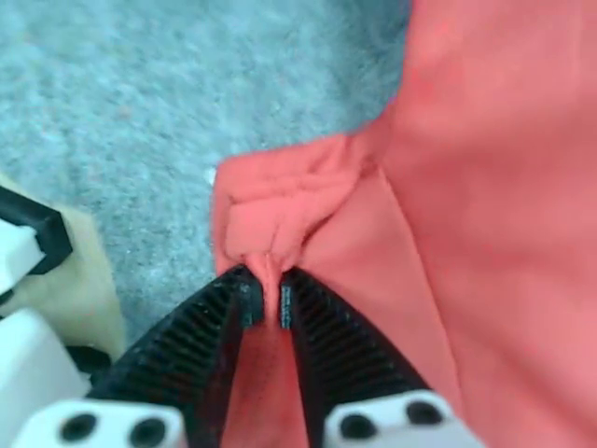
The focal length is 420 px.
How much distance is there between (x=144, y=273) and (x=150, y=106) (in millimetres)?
49

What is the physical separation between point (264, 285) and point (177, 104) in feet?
0.190

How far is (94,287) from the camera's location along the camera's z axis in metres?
0.124

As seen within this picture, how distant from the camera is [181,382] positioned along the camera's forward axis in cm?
8.6

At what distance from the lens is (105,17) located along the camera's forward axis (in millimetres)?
92

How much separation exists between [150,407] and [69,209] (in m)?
0.062

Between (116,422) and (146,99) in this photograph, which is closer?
(116,422)

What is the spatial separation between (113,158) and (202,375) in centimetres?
5.8

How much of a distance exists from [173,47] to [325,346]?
0.076 metres

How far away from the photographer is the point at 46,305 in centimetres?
12.6

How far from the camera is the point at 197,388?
0.278 feet

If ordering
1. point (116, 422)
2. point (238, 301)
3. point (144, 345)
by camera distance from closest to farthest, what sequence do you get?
point (116, 422), point (144, 345), point (238, 301)

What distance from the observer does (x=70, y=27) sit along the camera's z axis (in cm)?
9.2

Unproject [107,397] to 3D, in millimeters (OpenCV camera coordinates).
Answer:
(-35, 33, 80)

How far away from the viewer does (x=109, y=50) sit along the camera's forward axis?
3.77 inches

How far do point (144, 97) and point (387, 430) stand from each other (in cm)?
8.7

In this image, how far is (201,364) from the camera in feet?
0.300

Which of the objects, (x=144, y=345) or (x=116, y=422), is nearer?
(x=116, y=422)

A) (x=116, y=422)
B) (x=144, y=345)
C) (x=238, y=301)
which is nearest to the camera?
(x=116, y=422)

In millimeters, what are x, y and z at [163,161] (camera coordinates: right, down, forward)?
(-33, -14, 107)

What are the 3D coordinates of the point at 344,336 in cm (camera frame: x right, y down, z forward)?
(1.2, 2.8, 9.9)

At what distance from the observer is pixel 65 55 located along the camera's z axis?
0.096m
